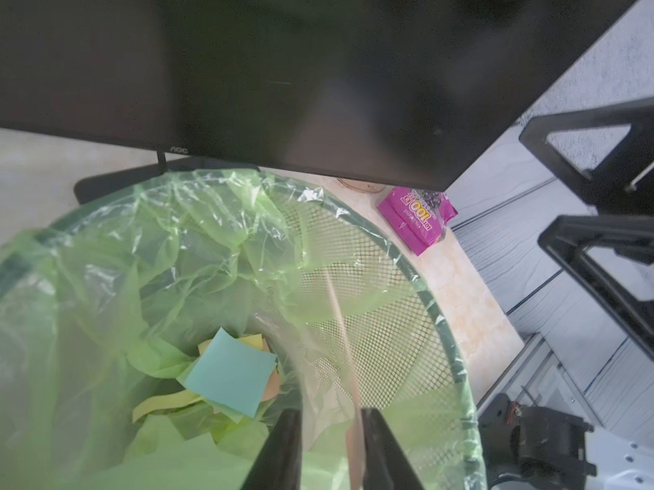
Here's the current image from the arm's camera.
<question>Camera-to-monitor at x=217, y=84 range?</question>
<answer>It's roughly 196 mm from the lens.</answer>
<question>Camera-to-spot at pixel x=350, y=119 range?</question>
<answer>It's roughly 245 mm from the lens.</answer>
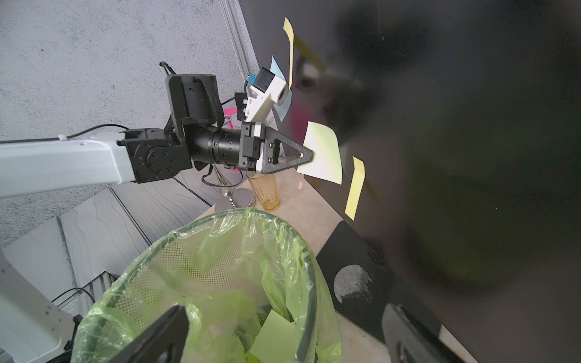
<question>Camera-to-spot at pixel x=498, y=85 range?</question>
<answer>It's roughly 93 mm from the lens.</answer>
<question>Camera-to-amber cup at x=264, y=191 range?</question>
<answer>It's roughly 609 mm from the lens.</answer>
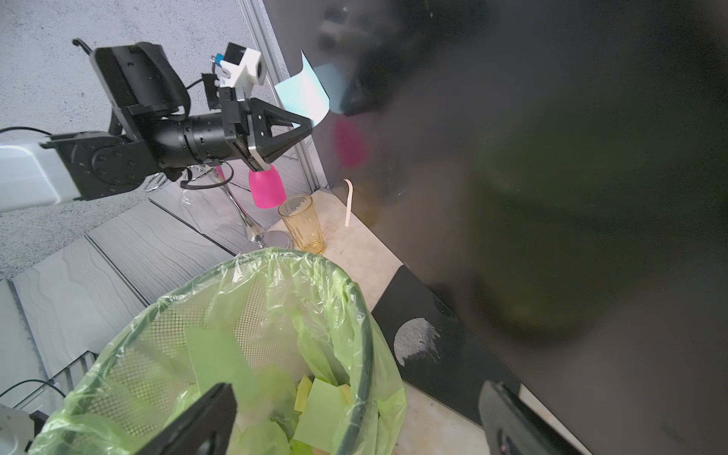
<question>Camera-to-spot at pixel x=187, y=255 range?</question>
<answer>It's roughly 671 mm from the lens.</answer>
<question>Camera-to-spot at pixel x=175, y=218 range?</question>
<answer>It's roughly 634 mm from the lens.</answer>
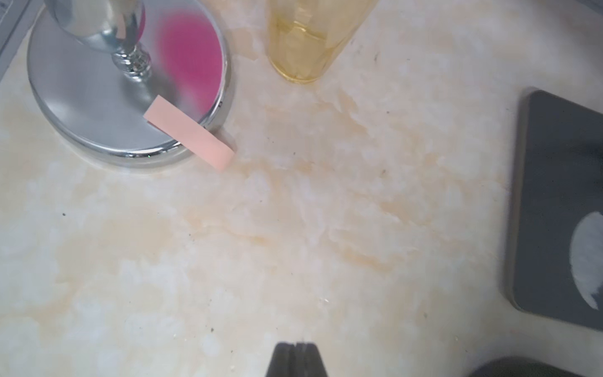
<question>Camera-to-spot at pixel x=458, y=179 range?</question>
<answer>It's roughly 279 mm from the lens.</answer>
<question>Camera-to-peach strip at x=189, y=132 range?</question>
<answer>It's roughly 209 mm from the lens.</answer>
